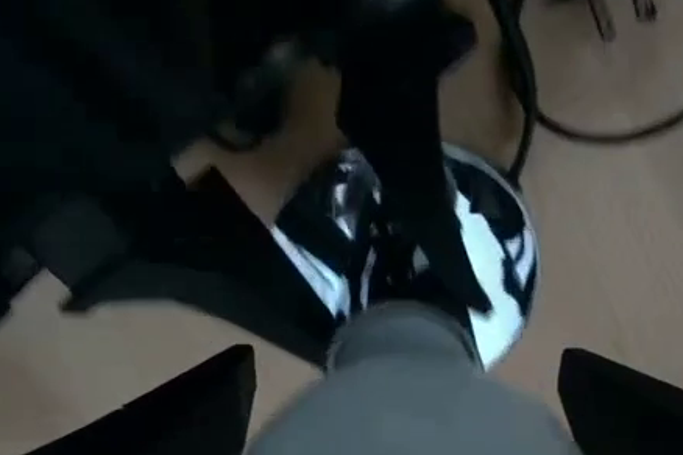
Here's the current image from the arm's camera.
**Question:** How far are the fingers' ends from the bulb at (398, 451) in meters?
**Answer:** 0.04m

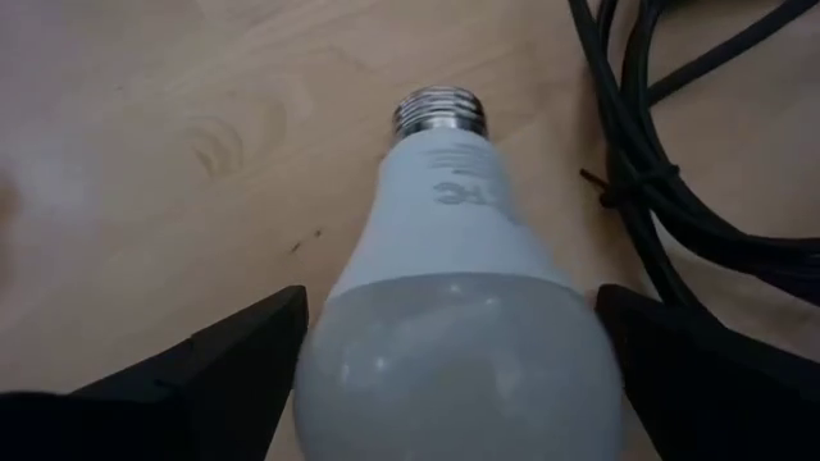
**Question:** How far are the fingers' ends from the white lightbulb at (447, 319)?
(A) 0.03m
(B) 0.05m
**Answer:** (B)

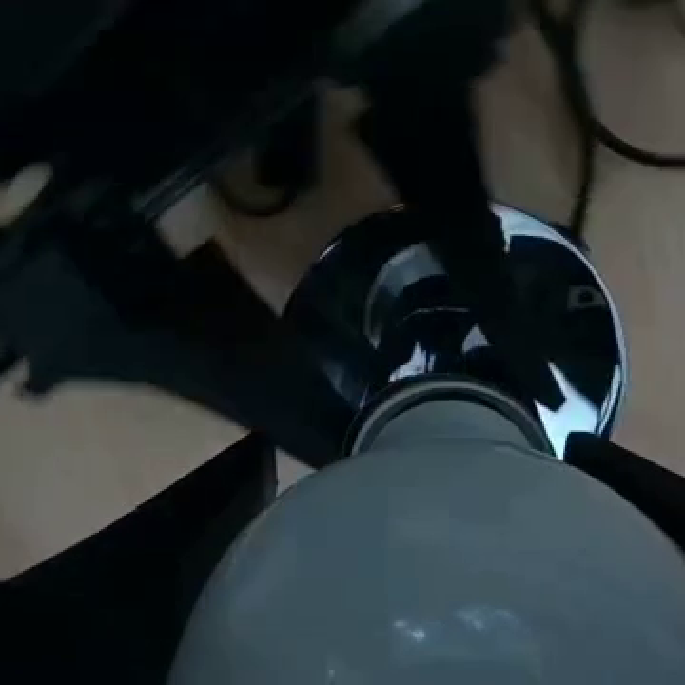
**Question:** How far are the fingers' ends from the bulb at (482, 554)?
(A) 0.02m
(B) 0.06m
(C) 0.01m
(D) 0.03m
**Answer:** (B)

